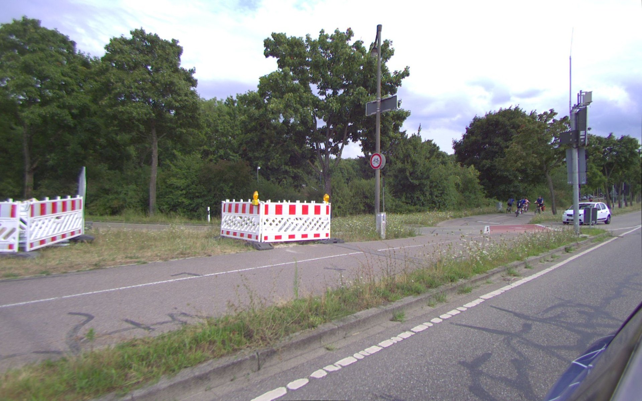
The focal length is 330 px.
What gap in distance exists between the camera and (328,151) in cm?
2157

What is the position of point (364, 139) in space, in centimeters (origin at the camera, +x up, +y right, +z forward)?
(393, 343, 2382)

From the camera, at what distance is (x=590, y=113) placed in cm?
1209

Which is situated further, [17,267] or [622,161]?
[622,161]

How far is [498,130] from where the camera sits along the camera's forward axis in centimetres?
4056

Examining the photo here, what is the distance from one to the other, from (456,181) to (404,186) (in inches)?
325

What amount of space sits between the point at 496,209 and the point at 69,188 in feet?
123

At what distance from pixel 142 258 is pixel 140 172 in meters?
19.9

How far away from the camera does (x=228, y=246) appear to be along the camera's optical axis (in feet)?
26.5

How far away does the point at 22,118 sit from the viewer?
27126mm

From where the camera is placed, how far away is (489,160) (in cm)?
3909

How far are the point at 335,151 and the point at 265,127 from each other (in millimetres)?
4824

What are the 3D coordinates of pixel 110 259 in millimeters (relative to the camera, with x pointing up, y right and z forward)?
(-1166, -4002, 6447)

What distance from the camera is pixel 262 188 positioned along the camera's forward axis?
23.4 meters

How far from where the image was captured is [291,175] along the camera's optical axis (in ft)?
123

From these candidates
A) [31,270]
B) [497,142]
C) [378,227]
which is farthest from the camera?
[497,142]

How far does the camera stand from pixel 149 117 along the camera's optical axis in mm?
20180

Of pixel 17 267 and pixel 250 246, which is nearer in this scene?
pixel 17 267

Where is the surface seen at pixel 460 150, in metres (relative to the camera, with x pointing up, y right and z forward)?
(5.94, 19.07, 43.89)

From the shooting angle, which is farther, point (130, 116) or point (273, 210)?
point (130, 116)

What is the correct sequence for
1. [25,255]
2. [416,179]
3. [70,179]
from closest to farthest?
1. [25,255]
2. [416,179]
3. [70,179]

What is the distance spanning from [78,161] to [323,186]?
19.4 meters

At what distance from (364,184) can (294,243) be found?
16.9m
